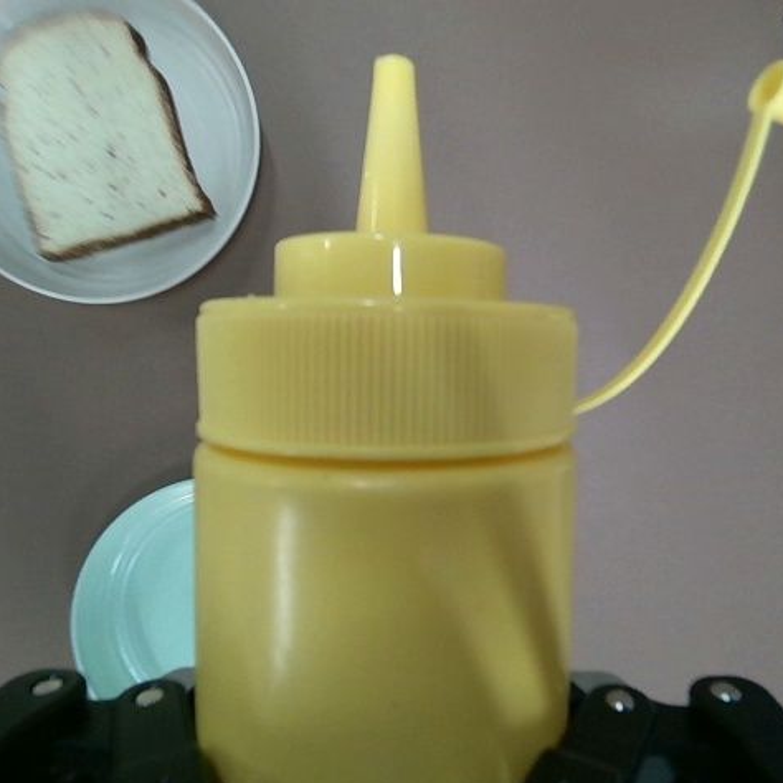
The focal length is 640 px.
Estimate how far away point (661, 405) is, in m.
0.436
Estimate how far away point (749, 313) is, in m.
0.434
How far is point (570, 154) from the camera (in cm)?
41.9
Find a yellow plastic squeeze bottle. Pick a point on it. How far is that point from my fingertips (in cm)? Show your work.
Where the fingertips would meet: pixel (407, 632), depth ≈ 16.4 cm
Yellow plastic squeeze bottle: pixel (384, 547), depth ≈ 7.1 cm
Forward = object depth - fingertip depth = 7.1 - 16.4 = -9.3 cm
Right of the fingertips ≈ 0.3 cm
Down from the fingertips ≈ -4.3 cm
Distance = √(forward² + right² + down²) = √((-9.3)² + 0.3² + (-4.3)²) = 10.3 cm
